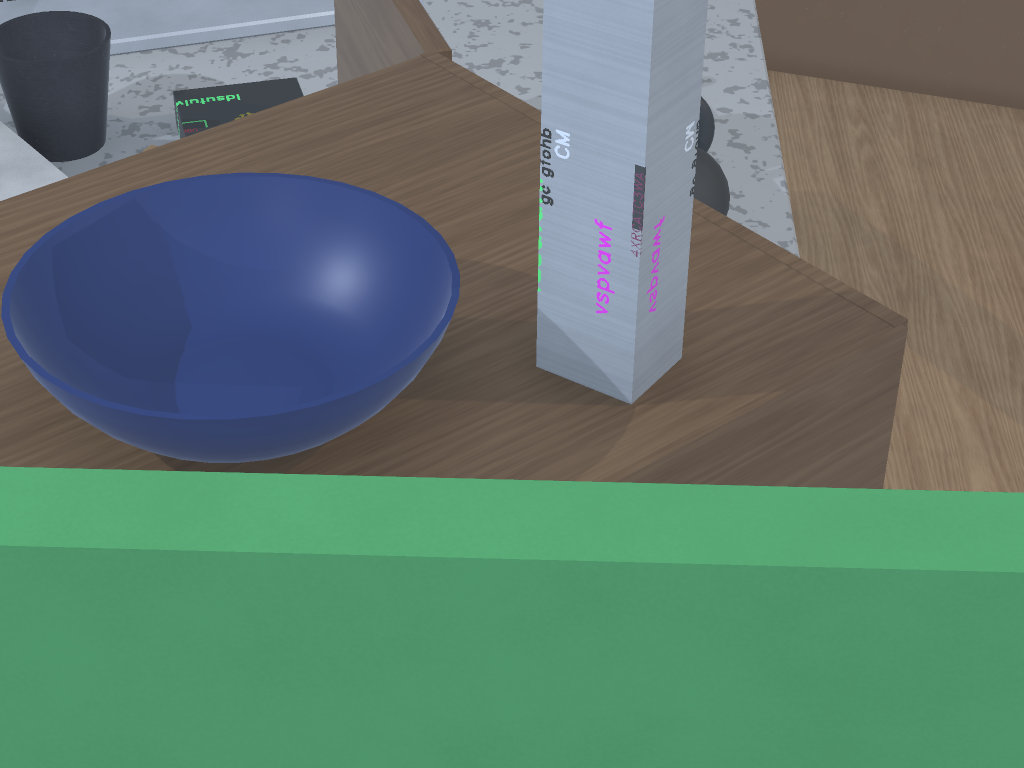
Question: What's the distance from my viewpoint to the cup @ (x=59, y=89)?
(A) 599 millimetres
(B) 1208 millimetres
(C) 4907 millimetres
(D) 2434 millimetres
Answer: (B) 1208 millimetres

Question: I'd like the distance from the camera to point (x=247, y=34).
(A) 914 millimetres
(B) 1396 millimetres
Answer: (B) 1396 millimetres

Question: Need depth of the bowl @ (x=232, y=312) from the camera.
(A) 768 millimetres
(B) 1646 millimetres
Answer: (A) 768 millimetres

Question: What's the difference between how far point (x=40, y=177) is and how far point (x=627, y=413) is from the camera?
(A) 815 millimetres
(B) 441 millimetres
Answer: (B) 441 millimetres

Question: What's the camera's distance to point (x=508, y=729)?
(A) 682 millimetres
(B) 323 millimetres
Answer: (B) 323 millimetres

